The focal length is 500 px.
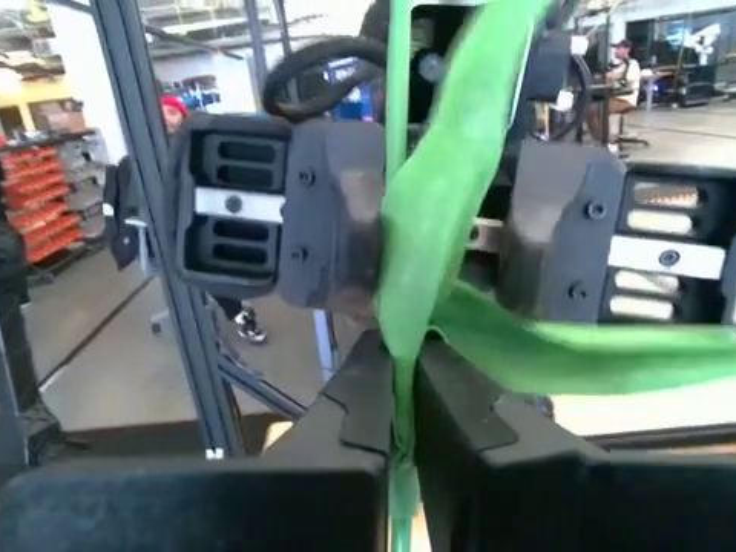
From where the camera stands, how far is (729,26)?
4.911m

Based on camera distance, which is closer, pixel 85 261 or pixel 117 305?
pixel 117 305

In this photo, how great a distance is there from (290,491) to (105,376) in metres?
3.169

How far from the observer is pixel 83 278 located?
4.609m

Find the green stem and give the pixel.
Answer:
(397,368)

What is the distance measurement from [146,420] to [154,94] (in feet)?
7.311

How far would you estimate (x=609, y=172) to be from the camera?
0.143 m

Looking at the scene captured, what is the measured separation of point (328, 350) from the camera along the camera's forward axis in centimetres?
208.0

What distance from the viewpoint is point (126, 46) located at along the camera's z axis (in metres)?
0.451

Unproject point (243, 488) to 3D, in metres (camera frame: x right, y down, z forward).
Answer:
(-0.009, 0.015, 0.035)

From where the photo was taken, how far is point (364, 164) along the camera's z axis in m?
0.139

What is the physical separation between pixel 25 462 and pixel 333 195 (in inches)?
25.98

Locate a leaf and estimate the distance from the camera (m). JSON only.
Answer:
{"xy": [586, 351], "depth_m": 0.110}

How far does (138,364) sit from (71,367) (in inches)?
18.26

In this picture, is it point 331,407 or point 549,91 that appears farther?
point 549,91

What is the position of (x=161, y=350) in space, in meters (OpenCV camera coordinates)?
(-1.270, 0.457, 3.015)

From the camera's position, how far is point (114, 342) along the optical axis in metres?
3.182

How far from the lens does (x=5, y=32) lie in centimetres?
441.4

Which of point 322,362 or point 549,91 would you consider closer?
point 549,91
